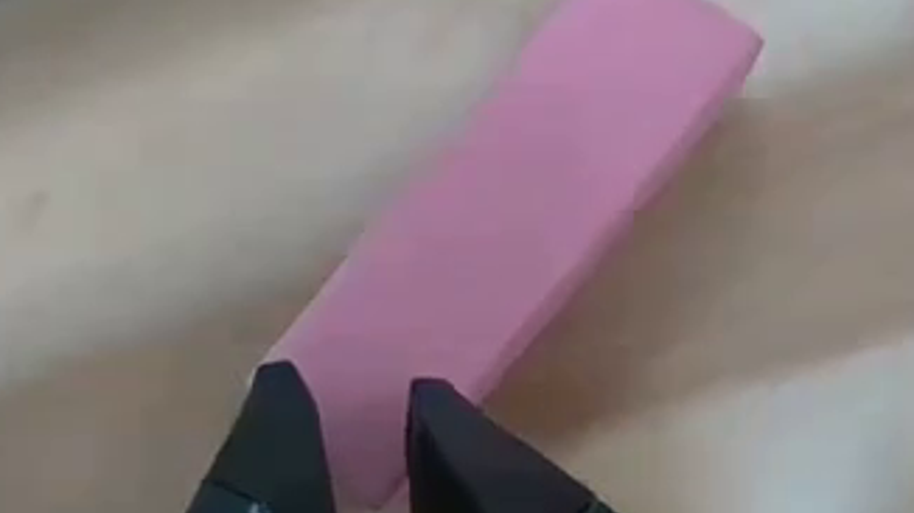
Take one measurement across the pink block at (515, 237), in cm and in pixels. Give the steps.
Actual size ~ 2.2 cm
Edges: (435, 169), (575, 289)
Apparent size = sqrt((575 - 435)**2 + (289 - 169)**2) = 184 px
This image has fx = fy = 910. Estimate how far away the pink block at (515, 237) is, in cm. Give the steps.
Depth = focal length * actual size / apparent size = 910 * 2.2 / 184 = 10.9 cm
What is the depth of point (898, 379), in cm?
10.4
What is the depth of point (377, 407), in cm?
10.4
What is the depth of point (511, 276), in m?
0.106
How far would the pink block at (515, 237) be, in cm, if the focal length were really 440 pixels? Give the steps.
Depth = focal length * actual size / apparent size = 440 * 2.2 / 184 = 5.3 cm
